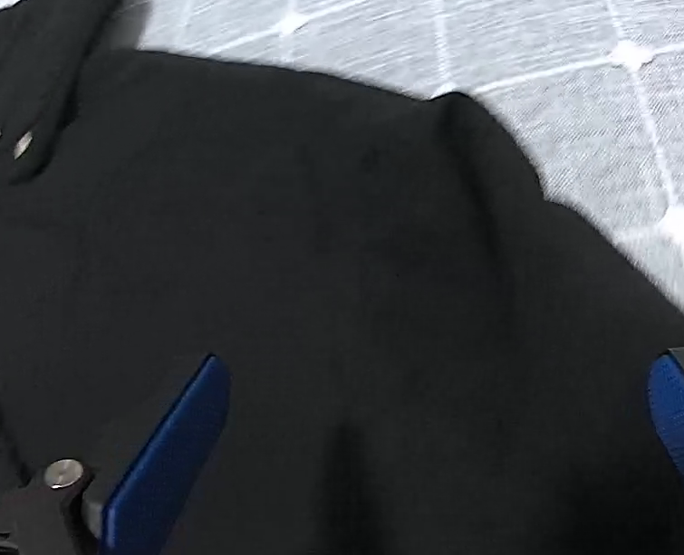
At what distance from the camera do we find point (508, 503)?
0.421 feet

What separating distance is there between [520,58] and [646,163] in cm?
6.2

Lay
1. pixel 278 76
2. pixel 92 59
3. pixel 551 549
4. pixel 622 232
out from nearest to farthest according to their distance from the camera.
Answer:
pixel 551 549, pixel 622 232, pixel 278 76, pixel 92 59

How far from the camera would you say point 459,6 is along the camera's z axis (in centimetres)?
20.4

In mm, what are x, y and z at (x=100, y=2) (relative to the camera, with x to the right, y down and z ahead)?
(-144, -147, 268)

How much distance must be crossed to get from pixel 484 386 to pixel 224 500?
3.38 inches

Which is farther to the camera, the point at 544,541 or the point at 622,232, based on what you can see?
the point at 622,232

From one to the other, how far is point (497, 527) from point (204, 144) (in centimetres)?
16.4

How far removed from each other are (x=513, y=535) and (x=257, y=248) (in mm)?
117

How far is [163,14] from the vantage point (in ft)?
0.916

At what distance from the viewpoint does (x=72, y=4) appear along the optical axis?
274mm

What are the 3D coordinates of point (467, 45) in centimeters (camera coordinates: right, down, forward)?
(4.6, -8.8, 19.6)

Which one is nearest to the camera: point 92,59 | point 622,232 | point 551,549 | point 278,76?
point 551,549

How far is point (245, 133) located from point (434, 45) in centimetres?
8.1

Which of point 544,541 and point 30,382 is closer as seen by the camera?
point 544,541

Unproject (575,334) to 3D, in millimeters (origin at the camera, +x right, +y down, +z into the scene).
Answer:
(58, 16, 132)

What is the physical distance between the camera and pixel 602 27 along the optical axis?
7.02 inches

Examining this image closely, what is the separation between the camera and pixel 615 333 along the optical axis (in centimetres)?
12.8

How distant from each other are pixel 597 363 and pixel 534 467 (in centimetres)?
3.1

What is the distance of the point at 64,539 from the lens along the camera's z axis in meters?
0.066

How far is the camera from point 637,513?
0.375 feet

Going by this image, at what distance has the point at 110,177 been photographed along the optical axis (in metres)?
0.225

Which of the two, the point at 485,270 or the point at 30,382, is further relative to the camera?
the point at 30,382
